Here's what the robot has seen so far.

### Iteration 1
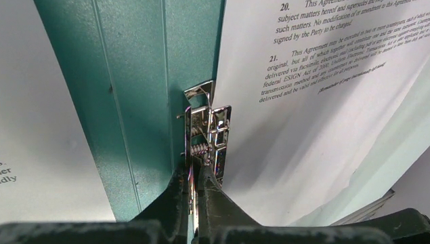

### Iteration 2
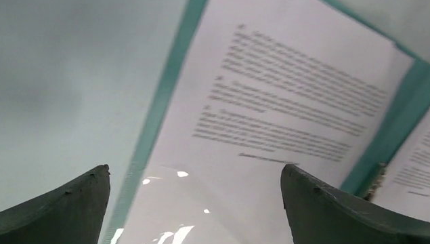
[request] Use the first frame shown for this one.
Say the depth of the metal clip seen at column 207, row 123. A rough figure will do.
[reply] 13cm
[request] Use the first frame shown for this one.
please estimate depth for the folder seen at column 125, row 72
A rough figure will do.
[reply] 9cm
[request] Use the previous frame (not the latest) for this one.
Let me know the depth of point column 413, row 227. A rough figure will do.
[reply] 15cm
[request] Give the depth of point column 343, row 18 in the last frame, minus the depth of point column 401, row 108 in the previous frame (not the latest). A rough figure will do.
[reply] -7cm
